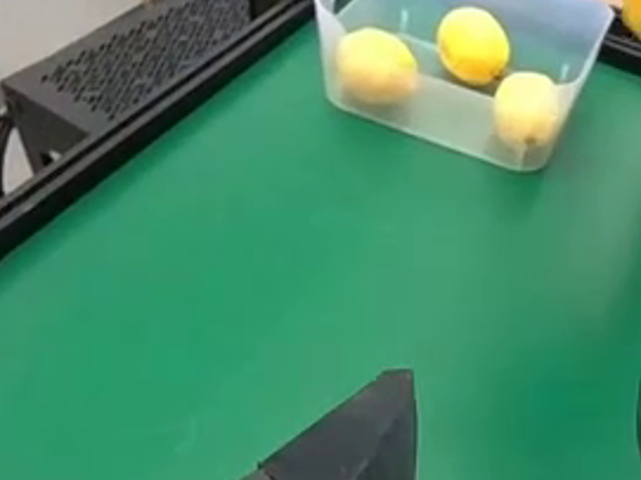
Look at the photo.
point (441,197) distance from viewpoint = 52.7 centimeters
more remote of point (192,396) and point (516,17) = Point (516,17)
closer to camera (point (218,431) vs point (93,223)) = Point (218,431)
